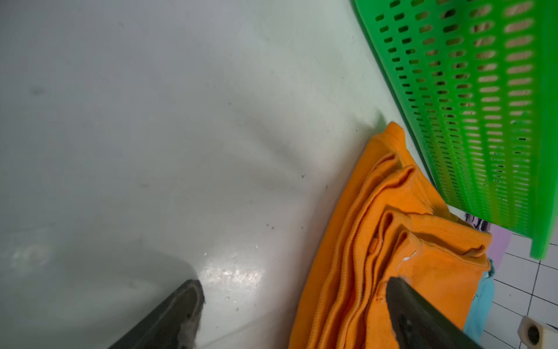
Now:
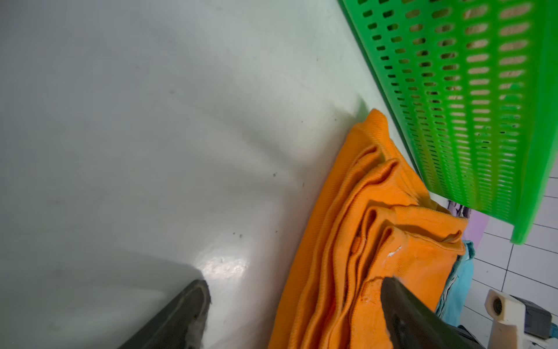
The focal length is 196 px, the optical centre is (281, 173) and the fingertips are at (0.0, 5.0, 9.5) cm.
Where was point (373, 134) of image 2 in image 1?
[390, 144]
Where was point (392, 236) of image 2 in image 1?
[407, 240]
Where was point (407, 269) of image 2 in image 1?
[422, 278]
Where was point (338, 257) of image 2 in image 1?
[357, 253]
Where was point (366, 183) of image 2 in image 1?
[385, 186]
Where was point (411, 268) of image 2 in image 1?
[427, 277]
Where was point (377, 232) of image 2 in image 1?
[393, 235]
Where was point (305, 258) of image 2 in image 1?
[328, 253]
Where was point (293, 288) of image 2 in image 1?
[314, 280]
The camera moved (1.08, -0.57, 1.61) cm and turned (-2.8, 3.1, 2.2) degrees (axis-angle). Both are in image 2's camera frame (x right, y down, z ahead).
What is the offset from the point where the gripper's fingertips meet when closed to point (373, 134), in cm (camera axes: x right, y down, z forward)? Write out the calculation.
In image 1: (390, 144)
Lens distortion: small
With the camera's turn undone = (390, 144) rotated by (2.8, -3.1, -2.2) degrees = (376, 131)
Shift in x = 376 − 373 = 3 px, too small to triangulate
Depth by eye ≈ 13.3 cm
Right of the camera ≈ 6.2 cm
Down from the camera ≈ -2.5 cm
Offset = (right, down, depth) − fingertips = (6.2, -2.5, 13.3) − (0.0, 5.0, 9.5) = (6.2, -7.5, 3.8) cm
Between the fingers? no
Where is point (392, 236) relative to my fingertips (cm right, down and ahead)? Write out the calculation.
In image 1: (407, 240)
Lens distortion: small
With the camera's turn undone = (407, 240) rotated by (2.8, -3.1, -2.2) degrees = (393, 223)
Shift in y = 223 − 236 = -13 px
Pixels from centre = 223 − 173 = 50 px
Depth = (focal length × move down − pixels from centre × move ahead) / shift = (196 × (-0.57) − 50 × 1.61) / (-13) = (-111.72 − 80.5) / (-13) = -192.22 / (-13) = 14.8 cm
Right of the camera ≈ 8.4 cm
Down from the camera ≈ 4.5 cm
Offset = (right, down, depth) − fingertips = (8.4, 4.5, 14.8) − (0.0, 5.0, 9.5) = (8.4, -0.5, 5.3) cm
Between the fingers? no
